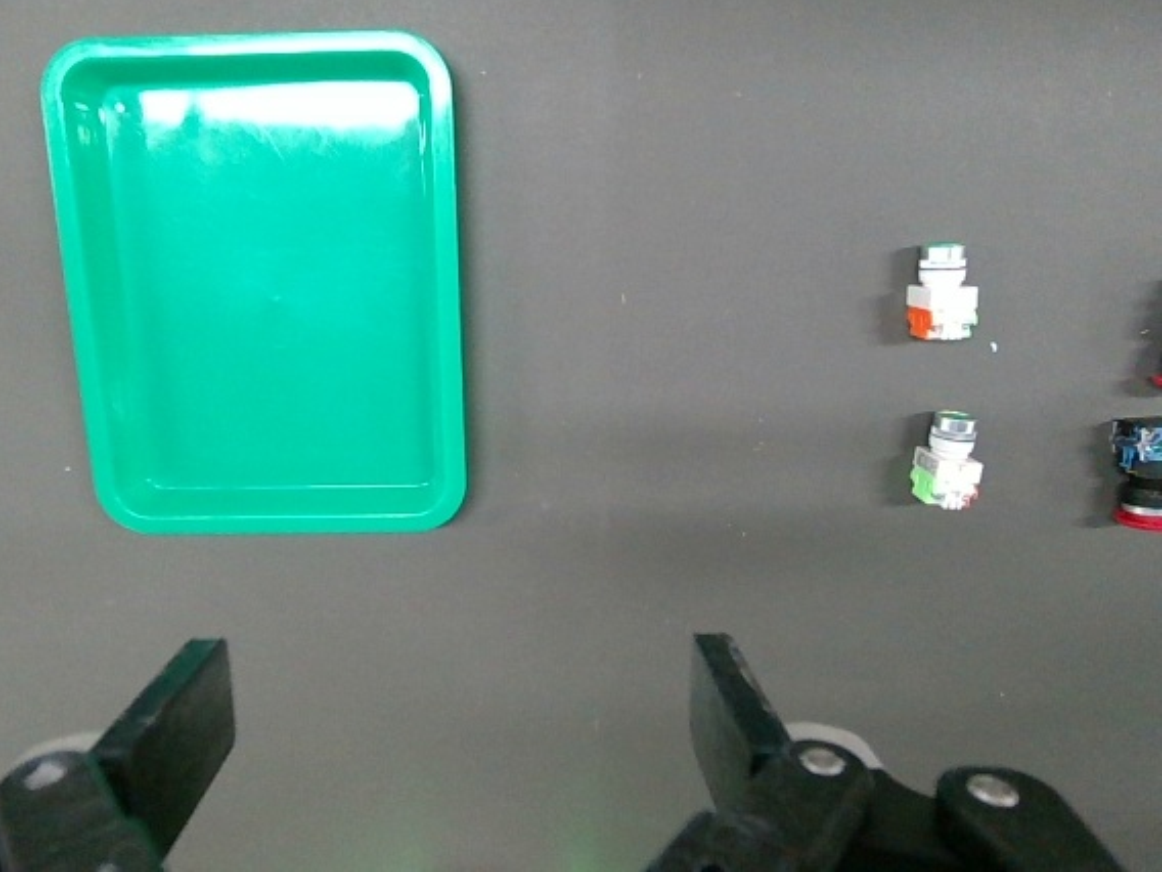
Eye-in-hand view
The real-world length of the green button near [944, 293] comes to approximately 0.063 m.
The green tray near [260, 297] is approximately 0.265 m in width.
